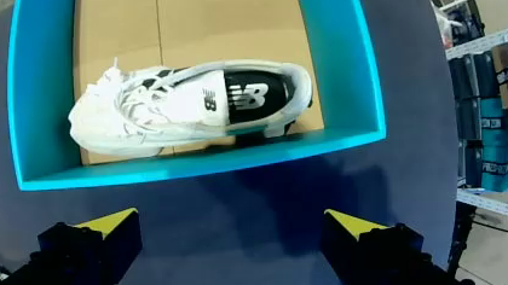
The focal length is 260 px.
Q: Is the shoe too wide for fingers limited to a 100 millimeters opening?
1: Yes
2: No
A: 2
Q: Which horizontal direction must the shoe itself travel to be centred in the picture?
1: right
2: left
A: 1
